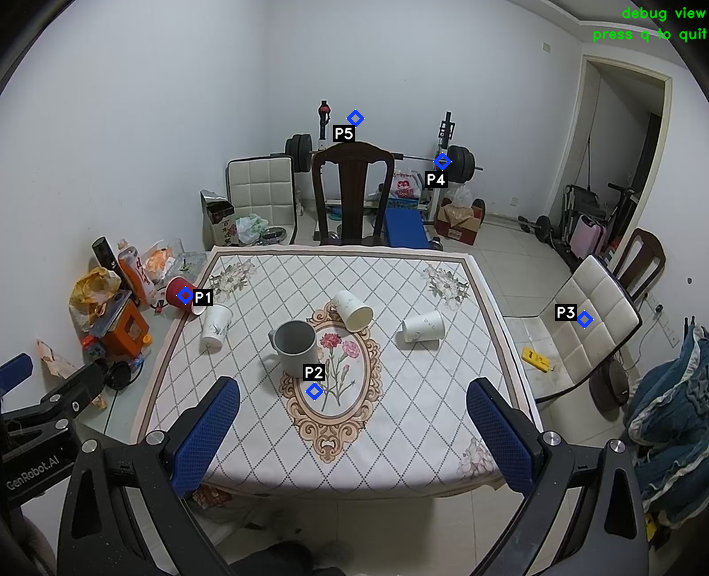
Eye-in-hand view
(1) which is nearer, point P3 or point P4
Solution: Point P3.
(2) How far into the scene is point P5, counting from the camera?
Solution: 197.8 cm.
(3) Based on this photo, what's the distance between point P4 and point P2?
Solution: 209.2 cm.
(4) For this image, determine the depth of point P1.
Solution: 62.7 cm.
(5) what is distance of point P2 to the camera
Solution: 53.9 cm.
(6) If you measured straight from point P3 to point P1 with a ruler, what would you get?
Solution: 142.4 cm.
